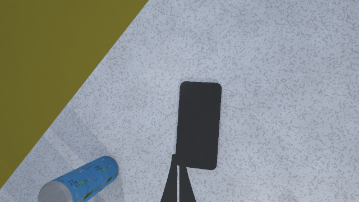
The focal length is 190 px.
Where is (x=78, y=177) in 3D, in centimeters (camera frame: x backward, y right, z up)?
(-28.5, -14.7, -11.1)

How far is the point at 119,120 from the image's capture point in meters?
0.384

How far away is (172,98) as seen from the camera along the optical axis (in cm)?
36.6

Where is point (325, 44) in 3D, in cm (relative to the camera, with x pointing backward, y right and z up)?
(-32.3, 24.1, 9.4)

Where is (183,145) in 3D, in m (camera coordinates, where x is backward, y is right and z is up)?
(-0.354, 0.008, -0.082)

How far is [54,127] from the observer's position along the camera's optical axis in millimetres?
409

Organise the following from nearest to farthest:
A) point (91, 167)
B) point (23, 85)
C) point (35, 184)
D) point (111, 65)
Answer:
point (91, 167) < point (111, 65) < point (35, 184) < point (23, 85)

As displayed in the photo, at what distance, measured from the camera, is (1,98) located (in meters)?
1.216

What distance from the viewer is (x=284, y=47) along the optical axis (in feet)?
1.094

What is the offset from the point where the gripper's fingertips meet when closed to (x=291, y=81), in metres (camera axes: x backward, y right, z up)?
(-0.218, 0.192, 0.069)

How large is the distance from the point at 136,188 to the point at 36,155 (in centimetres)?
23.1

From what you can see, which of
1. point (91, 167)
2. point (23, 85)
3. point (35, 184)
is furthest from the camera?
point (23, 85)

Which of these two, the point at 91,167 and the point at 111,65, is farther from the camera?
the point at 111,65

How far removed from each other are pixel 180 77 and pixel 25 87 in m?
1.245

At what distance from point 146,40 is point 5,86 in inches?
51.80

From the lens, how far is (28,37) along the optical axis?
46.66 inches

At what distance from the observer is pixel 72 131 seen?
0.402 meters

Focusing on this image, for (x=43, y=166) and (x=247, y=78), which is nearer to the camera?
(x=247, y=78)

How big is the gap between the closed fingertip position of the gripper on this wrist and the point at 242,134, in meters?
0.258

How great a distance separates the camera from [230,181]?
34.7 cm

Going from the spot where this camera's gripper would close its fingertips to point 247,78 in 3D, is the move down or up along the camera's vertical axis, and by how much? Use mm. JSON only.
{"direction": "up", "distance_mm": 77}

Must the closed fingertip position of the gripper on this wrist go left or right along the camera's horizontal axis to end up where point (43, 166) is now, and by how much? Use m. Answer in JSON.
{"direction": "left", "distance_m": 0.288}

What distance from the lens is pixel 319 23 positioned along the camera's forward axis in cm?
32.4

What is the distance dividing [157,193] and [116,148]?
0.386ft

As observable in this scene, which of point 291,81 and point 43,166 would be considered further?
point 43,166

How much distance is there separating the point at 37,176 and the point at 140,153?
237 mm

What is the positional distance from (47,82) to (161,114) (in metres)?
1.100
